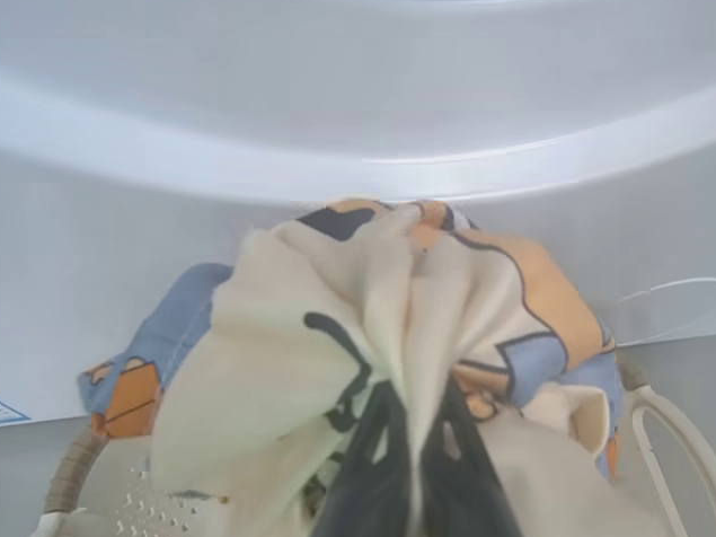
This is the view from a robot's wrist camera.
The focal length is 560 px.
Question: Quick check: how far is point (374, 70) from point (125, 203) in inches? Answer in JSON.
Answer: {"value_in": 3.7}

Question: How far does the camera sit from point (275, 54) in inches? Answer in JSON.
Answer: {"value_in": 6.8}

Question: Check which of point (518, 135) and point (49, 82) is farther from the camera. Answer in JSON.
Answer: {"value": "point (518, 135)"}

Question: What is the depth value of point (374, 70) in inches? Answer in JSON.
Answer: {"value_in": 7.2}

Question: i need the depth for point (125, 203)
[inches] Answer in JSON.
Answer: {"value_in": 7.8}

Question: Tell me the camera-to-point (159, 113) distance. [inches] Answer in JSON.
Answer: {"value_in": 7.3}

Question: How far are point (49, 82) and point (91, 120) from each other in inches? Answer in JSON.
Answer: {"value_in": 0.6}

